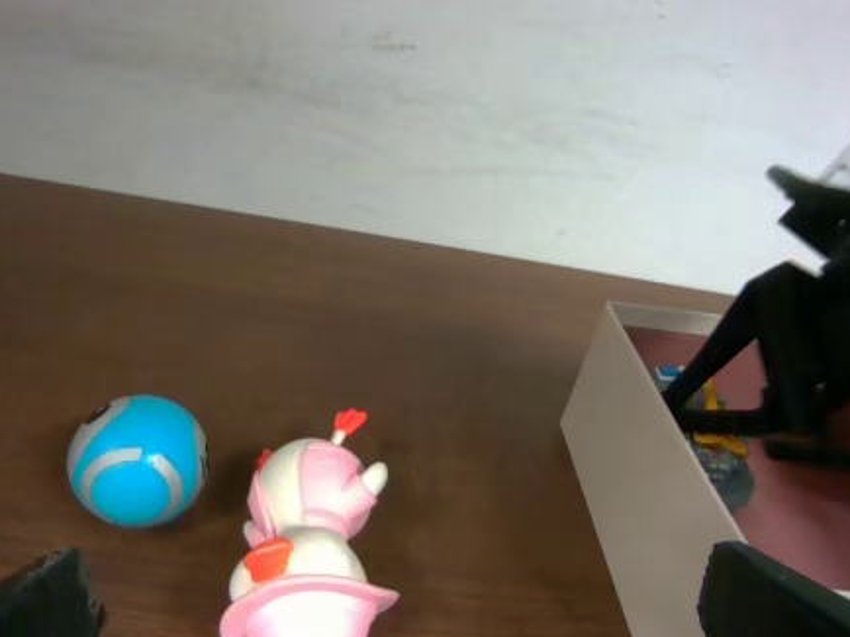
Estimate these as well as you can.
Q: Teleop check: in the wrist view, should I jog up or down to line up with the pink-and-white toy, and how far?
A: down 11 centimetres
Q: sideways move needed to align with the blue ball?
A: left 11 centimetres
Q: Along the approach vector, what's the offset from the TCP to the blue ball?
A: 15 centimetres
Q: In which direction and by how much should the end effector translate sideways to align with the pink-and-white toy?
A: left 3 centimetres
